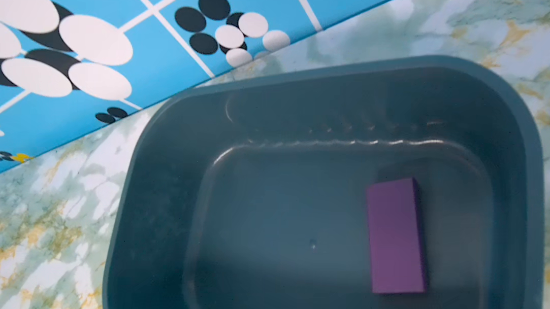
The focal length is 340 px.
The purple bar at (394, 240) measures 27 mm across.
